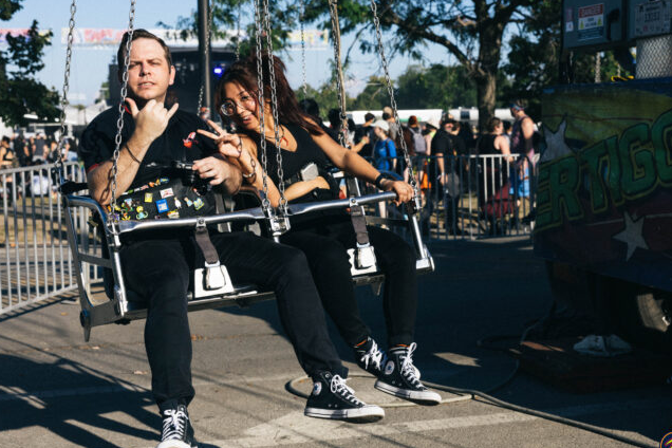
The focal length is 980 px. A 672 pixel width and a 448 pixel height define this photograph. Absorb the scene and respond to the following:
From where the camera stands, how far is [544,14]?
21.0 m

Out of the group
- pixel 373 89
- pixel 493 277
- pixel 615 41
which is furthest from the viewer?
pixel 373 89

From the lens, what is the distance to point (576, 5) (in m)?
6.63

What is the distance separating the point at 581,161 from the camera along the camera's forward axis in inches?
237

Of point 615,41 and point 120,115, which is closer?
point 120,115

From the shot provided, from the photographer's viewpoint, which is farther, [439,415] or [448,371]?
[448,371]

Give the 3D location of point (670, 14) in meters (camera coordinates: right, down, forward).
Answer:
(1.94, -1.22, 5.68)

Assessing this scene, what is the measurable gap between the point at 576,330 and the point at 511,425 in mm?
1980

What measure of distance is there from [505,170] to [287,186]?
8.73m

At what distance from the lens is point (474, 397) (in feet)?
18.8

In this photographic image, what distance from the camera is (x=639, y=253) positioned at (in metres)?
5.37

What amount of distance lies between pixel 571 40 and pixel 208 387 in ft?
11.1

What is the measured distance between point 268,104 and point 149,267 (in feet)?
4.34

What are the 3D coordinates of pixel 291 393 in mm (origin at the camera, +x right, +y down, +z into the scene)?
(-274, 1035, 5943)

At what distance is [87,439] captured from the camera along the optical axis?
5.16m

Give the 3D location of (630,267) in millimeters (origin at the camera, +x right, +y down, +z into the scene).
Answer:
(1648, 246, 5470)

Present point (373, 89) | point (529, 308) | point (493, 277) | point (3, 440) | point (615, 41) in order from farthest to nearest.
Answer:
1. point (373, 89)
2. point (493, 277)
3. point (529, 308)
4. point (615, 41)
5. point (3, 440)

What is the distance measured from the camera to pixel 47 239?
9331 millimetres

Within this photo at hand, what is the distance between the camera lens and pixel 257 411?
5579 mm

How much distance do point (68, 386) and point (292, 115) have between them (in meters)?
2.44

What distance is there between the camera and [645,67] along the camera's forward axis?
19.8 feet

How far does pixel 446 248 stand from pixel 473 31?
9778 millimetres

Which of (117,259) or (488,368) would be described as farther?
(488,368)
